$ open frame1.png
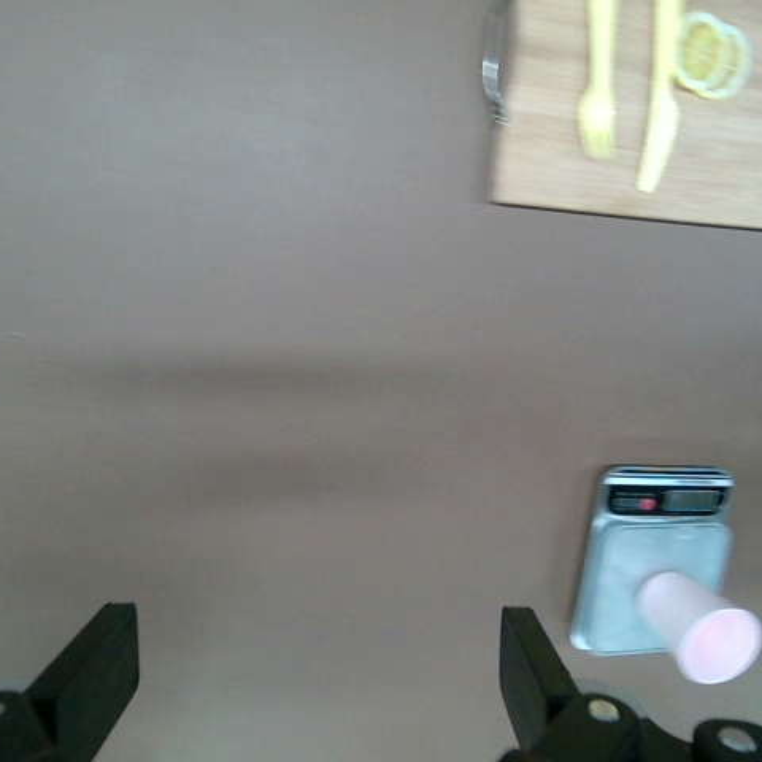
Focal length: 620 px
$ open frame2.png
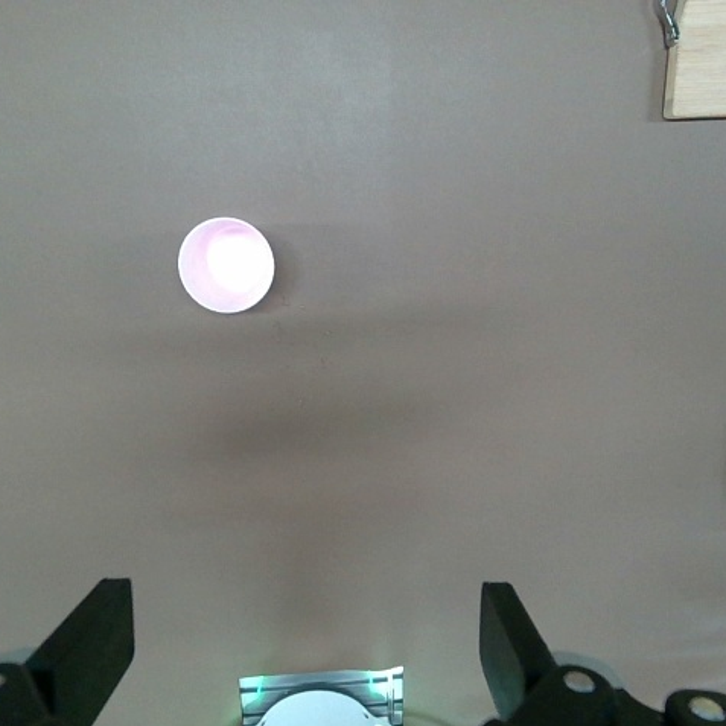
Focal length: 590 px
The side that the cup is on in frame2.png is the left.
